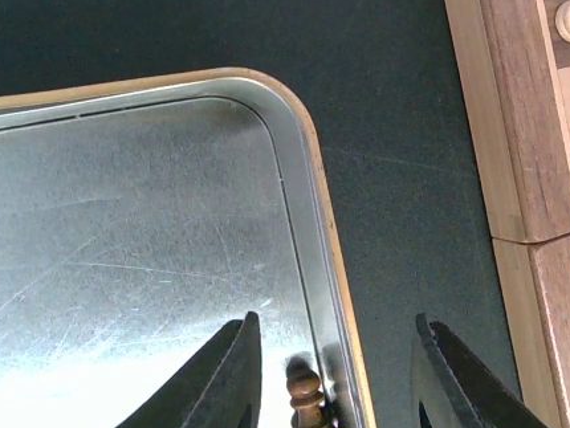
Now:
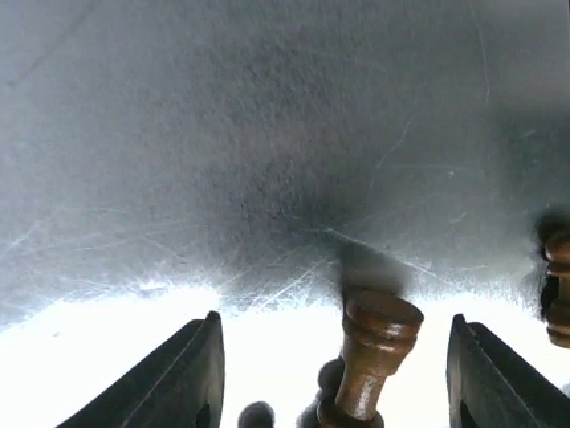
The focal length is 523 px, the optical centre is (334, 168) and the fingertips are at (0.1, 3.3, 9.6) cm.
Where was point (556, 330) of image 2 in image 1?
out of view
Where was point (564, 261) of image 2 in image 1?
[297, 397]
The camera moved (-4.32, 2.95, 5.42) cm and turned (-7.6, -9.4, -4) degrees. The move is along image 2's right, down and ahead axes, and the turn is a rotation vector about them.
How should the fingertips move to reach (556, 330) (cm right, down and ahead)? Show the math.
In image 1: out of view, so can't triangulate
Depth by eye ≈ 12.7 cm
Right of the camera = (x − centre x) × depth ÷ focal length = (556 − 334) × 12.7 ÷ 523 = 5.4 cm
Down from the camera = (y − centre y) × depth ÷ focal length = (330 − 168) × 12.7 ÷ 523 = 3.9 cm
From the fingertips = (right, down, depth) − fingertips = (5.4, 3.9, 12.7) − (0.1, 3.3, 9.6) = (5.3, 0.6, 3.1) cm
Would closing now pinch that exact spot? no
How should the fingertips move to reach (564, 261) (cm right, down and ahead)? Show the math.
In image 1: (297, 397)
Lens distortion: small
Without the rotation = (297, 397) rotated by (7.6, 9.4, 4) degrees = (370, 318)
Parallax in x = 370 − 564 = -194 px
Pixels from centre = 370 − 334 = 36 px
Depth = (focal length × move right − pixels from centre × move ahead) ÷ parallax = (523 × (-4.32) − 36 × 5.42) ÷ (-194) = (-2259.36 − 195.12) ÷ (-194) = -2454.48 ÷ (-194) = 12.7 cm
Right of the camera = (x − centre x) × depth ÷ focal length = (564 − 334) × 12.7 ÷ 523 = 5.6 cm
Down from the camera = (y − centre y) × depth ÷ focal length = (261 − 168) × 12.7 ÷ 523 = 2.3 cm
From the fingertips = (right, down, depth) − fingertips = (5.6, 2.3, 12.7) − (0.1, 3.3, 9.6) = (5.5, -1.0, 3.1) cm
Would closing now pinch that exact spot? no
